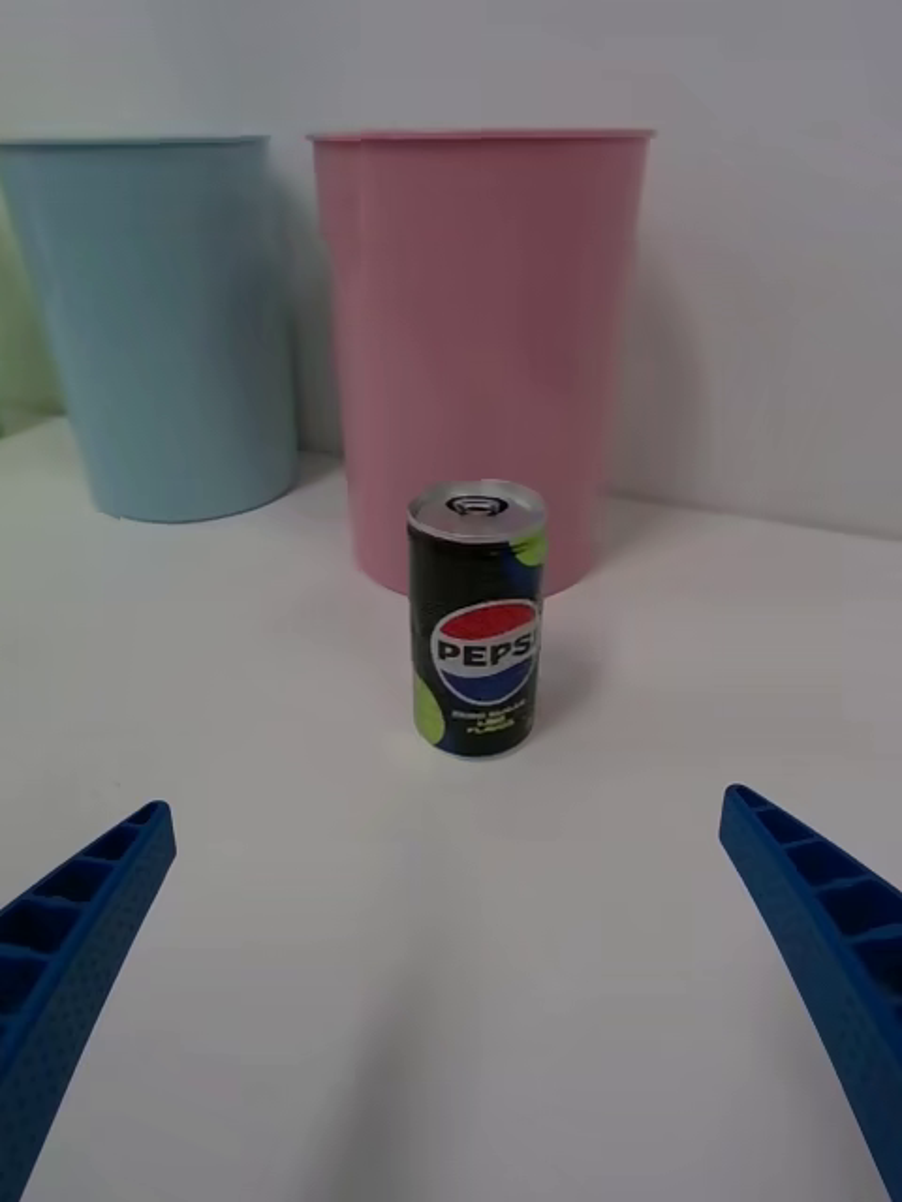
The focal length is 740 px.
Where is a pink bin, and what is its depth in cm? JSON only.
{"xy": [482, 339], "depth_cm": 33.3}
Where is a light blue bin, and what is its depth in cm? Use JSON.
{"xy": [166, 320], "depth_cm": 43.0}
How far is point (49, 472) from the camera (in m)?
0.579
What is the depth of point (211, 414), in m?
0.468
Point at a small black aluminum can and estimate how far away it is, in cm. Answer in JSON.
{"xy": [478, 620], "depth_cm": 26.8}
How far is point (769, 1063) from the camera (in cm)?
20.1
